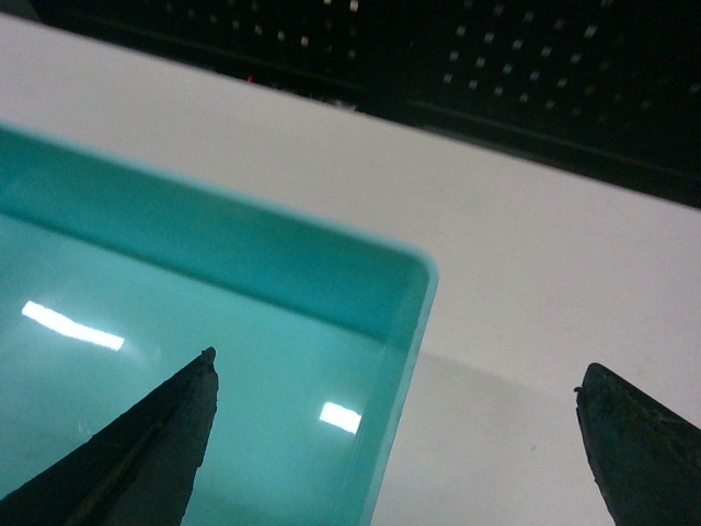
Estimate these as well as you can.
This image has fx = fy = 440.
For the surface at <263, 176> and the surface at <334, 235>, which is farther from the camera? The surface at <263, 176>.
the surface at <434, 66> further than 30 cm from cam Yes.
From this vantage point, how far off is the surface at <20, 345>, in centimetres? 26.1 cm.
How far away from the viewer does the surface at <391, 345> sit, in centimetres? 25.2 cm.
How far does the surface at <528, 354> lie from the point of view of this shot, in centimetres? 27.0 cm.
